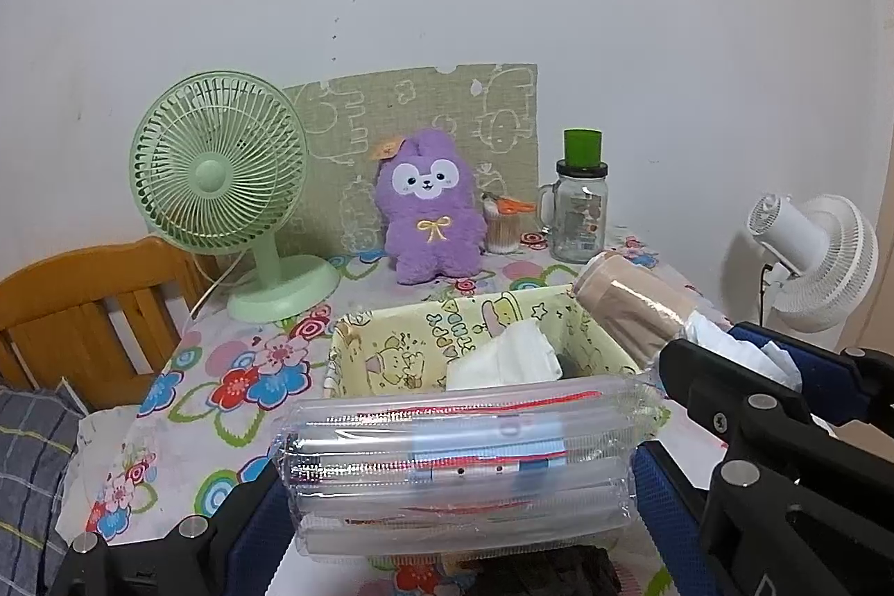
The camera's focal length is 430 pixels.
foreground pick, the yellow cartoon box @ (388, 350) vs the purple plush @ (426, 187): the yellow cartoon box
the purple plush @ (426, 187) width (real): 124 millimeters
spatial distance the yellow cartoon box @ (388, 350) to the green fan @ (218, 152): 276 millimeters
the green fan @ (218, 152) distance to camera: 356 millimeters
